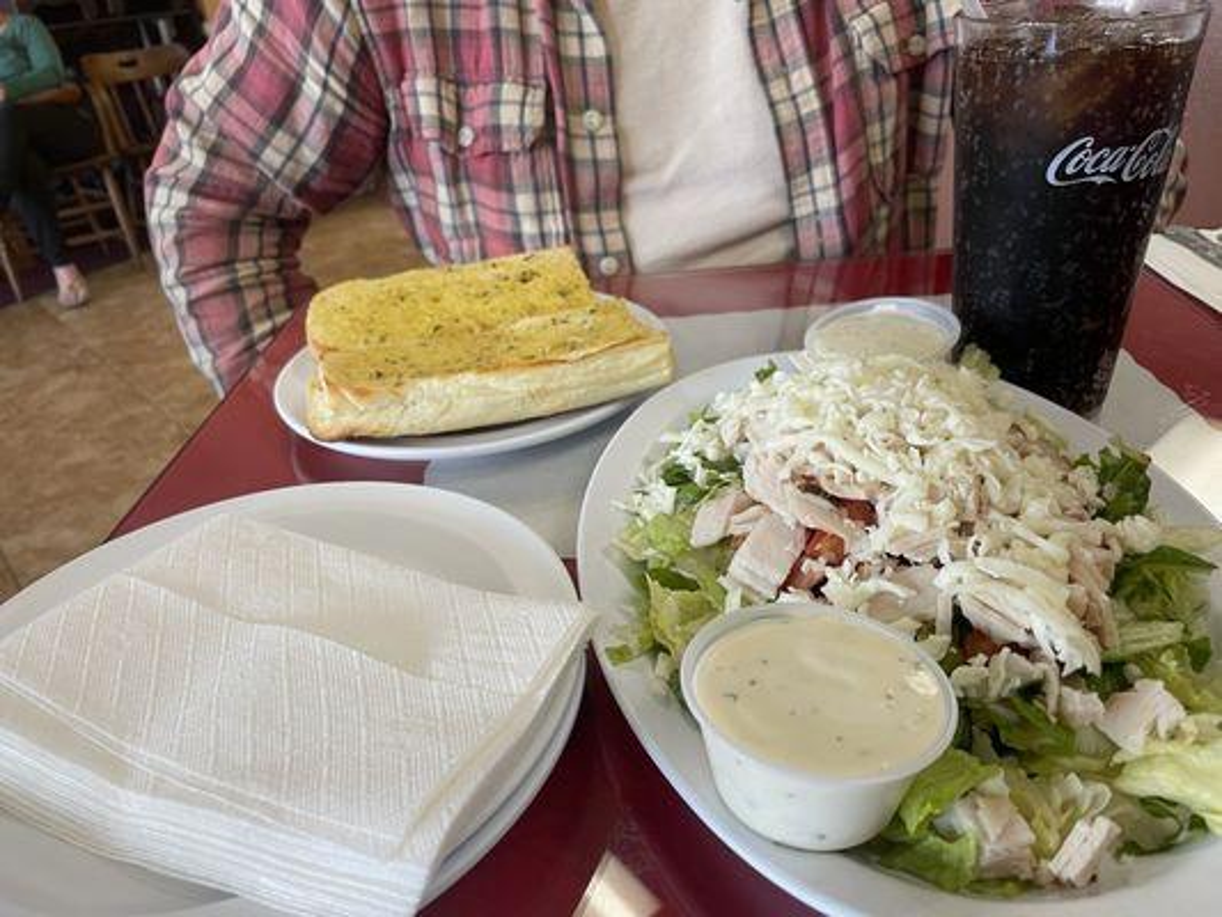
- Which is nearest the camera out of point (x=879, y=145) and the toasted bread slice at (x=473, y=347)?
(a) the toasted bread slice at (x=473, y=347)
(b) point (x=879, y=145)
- a
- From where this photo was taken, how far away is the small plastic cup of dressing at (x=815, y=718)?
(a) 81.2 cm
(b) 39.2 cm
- b
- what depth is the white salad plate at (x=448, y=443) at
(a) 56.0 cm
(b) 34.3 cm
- a
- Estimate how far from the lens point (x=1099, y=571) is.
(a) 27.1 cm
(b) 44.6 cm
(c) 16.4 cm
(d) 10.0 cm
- b
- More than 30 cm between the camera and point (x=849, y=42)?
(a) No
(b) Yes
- b
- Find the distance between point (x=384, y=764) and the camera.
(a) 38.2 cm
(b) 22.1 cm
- a
